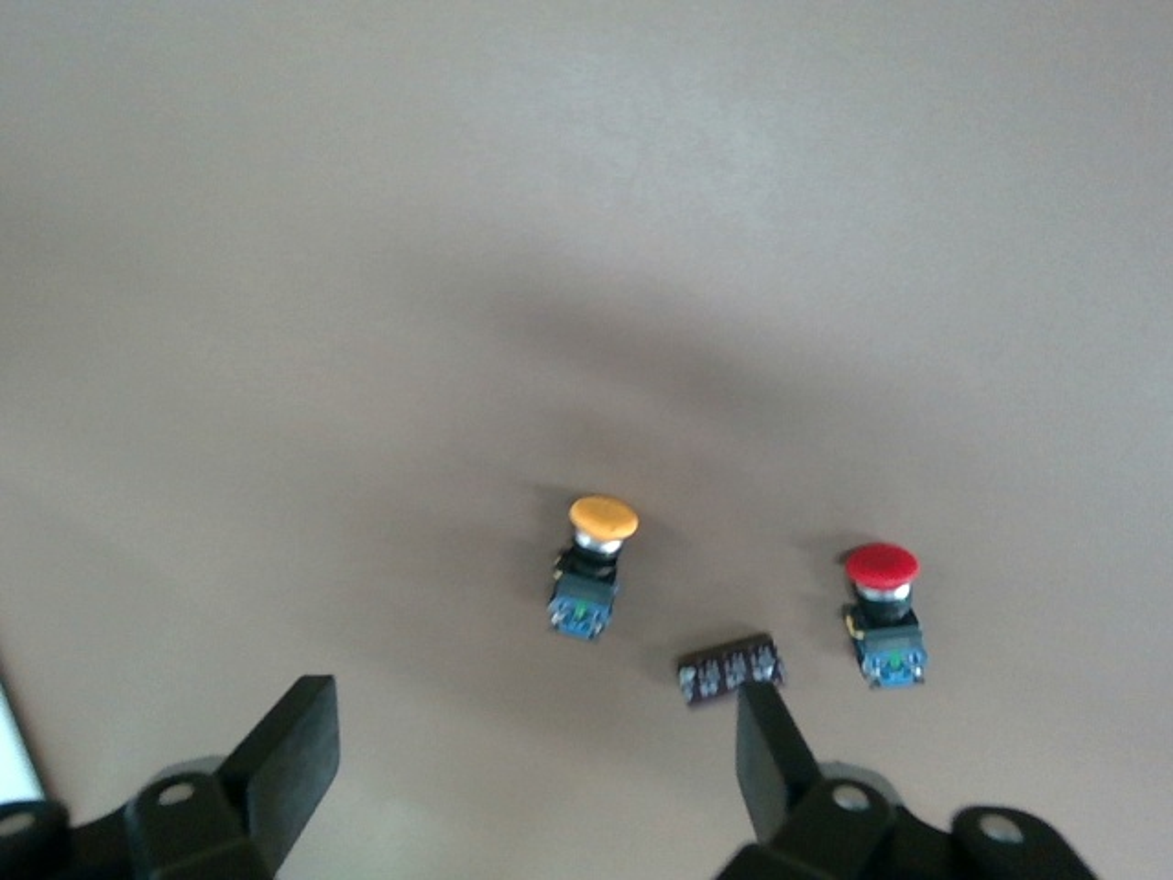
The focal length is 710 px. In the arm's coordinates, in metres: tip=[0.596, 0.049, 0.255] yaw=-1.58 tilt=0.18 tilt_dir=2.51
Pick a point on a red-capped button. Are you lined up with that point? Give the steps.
Red-capped button: pixel (877, 567)
Where the gripper would land: (615, 427)
Error right in the image ~ 0.151 m
Error up in the image ~ -0.077 m
Image right, in the arm's axes = (cos(yaw), sin(yaw)) = (cos(-1.58), sin(-1.58)) = (-0.009, -1.000)
Image up, in the arm's axes = (-sin(yaw), cos(yaw)) = (1.000, -0.009)
Move = error right * image right + error up * image up = 0.151 * (-0.009, -1.000) + (-0.077) * (1.000, -0.009) = (-0.078, -0.150) m
Target = tip + move = (0.596, 0.049) + (-0.078, -0.150) = (0.518, -0.101) m
Distance to move = sqrt((-0.078)**2 + (-0.150)**2) = 0.169 m
Lined up (within 0.02 m)? 0.169 >= 0.02, so no
